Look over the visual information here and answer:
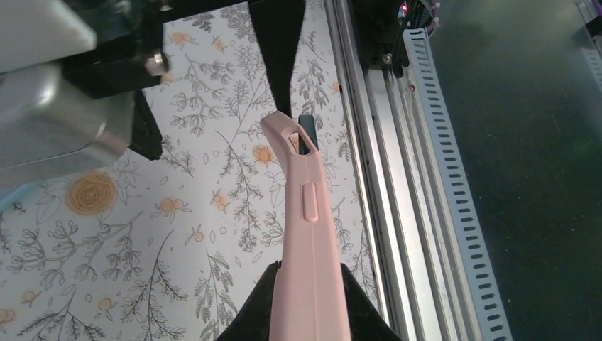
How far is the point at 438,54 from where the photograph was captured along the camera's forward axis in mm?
450

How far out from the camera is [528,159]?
0.430 metres

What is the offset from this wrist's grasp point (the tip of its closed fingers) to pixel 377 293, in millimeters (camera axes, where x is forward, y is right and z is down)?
(227, 77, 95)

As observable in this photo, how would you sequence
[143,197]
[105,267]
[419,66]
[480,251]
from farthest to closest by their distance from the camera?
[419,66] > [480,251] > [143,197] > [105,267]

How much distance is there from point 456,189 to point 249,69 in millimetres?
291

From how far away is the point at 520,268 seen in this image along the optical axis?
36.9 centimetres

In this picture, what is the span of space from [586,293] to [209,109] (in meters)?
0.510

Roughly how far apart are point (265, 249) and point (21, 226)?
0.206 meters

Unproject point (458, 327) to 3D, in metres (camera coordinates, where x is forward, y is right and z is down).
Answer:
(0.326, 0.167, 0.169)

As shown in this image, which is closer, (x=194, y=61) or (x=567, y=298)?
(x=194, y=61)

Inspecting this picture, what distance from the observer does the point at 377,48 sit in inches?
16.14

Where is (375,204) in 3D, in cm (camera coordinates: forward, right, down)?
(35.3, 8.4, 4.0)

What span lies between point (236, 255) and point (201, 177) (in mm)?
83

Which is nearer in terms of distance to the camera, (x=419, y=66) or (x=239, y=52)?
(x=239, y=52)

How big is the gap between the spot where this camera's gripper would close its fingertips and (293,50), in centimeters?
8.6

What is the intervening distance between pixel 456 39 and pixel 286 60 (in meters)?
0.451

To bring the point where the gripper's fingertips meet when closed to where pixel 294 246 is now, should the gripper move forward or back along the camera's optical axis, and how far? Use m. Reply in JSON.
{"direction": "back", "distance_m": 0.019}

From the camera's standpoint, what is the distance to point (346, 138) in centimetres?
36.7

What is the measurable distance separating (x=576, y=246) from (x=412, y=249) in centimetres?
25.0

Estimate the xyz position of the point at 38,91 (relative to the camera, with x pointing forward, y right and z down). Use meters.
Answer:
(0.054, -0.047, -0.014)

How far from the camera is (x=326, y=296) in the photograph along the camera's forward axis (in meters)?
0.066

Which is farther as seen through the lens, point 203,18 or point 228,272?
point 203,18

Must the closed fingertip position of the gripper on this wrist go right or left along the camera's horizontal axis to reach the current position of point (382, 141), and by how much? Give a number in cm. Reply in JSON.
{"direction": "right", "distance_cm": 9.7}

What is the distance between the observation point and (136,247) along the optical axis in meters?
0.271

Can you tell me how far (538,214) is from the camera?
40.3 cm

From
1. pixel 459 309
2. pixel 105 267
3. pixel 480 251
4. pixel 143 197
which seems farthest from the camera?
pixel 480 251

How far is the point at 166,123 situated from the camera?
313 millimetres
